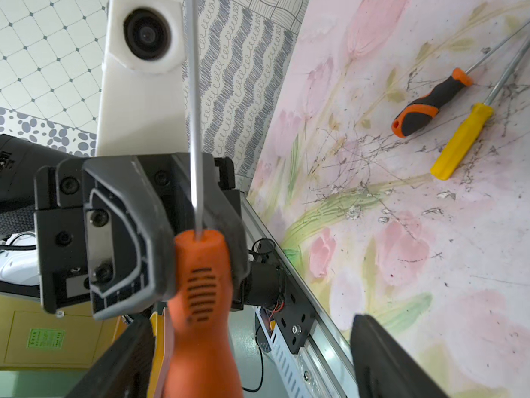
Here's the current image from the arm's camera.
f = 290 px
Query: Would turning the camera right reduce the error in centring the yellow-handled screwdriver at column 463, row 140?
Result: yes
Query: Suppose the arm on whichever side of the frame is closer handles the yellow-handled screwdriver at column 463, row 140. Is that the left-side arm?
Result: no
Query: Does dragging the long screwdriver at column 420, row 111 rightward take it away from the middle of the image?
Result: yes
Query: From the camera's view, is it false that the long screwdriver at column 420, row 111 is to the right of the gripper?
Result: no
